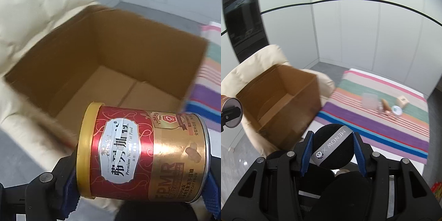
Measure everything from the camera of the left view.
**Question:** Between the spot at pixel (131, 7) and the cardboard box near (107, 55), which is nearer the lens?
**Answer:** the cardboard box near (107, 55)

**Question:** which is deeper the glossy red-and-gold tin can near (142, 155) or the puffy cream quilted cushion near (17, 22)
**Answer:** the puffy cream quilted cushion

**Question:** Compared with the spot at pixel (202, 38), is the spot at pixel (117, 160) closer to the camera?
**Answer:** yes

**Question:** Depth estimate for the spot at pixel (212, 106), please. No need to be exact.
**Answer:** around 43 cm

**Question:** The spot at pixel (2, 48) or the spot at pixel (34, 182): which one is nearer the camera?
**Answer:** the spot at pixel (34, 182)

